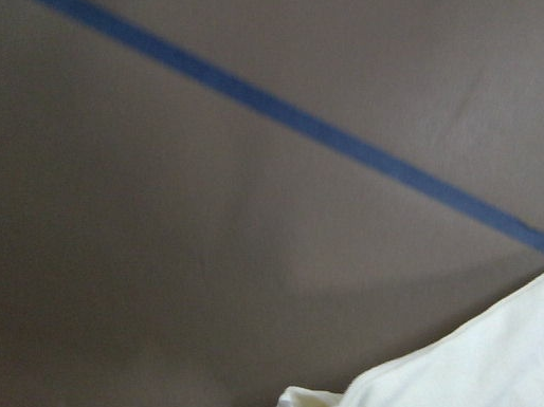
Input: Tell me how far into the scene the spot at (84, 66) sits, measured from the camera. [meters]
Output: Maybe 0.208 m.
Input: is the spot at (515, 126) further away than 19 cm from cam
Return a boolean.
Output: True
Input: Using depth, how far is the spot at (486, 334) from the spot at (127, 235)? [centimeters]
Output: Approximately 16.0 cm.
